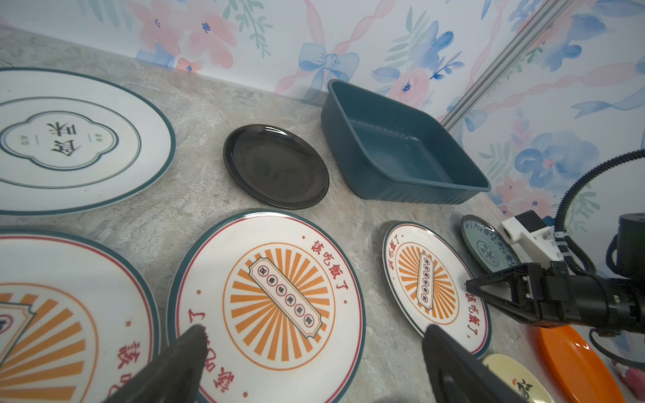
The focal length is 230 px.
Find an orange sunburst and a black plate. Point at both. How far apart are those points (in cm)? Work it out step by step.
Orange sunburst: at (444, 311), depth: about 30.8 cm
Black plate: at (276, 167), depth: about 32.6 cm
Offset across the image: about 29.9 cm
Depth offset = 32.6 - 30.8 = 1.8 cm
Total distance = sqrt(offset across the image^2 + depth offset^2) = sqrt(29.9^2 + 1.8^2) = 30.0 cm
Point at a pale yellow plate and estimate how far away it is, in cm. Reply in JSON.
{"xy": [502, 365], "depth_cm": 29.0}
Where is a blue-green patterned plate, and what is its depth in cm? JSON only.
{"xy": [496, 256], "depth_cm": 44.8}
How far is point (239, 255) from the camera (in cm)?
22.8
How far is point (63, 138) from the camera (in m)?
0.218
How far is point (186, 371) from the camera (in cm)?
8.0
